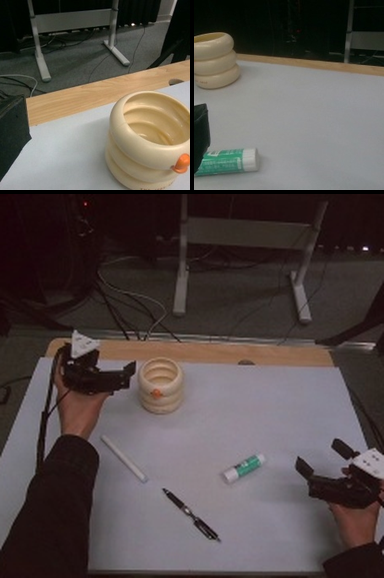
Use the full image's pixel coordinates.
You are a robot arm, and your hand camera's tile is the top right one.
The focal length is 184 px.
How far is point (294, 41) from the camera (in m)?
1.914
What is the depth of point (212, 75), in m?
0.374
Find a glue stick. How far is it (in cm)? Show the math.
Position in the image: (228, 161)
Opposite edges: (225, 150), (227, 173)
Size in pixels = √((227 - 225)² + (173 - 150)²) = 23 px
Real size ≈ 2.4 cm
Distance from the camera = focal length × real size / size in pixels = 184 × 2.4 / 23 = 19.2 cm
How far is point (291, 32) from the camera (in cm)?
195.9
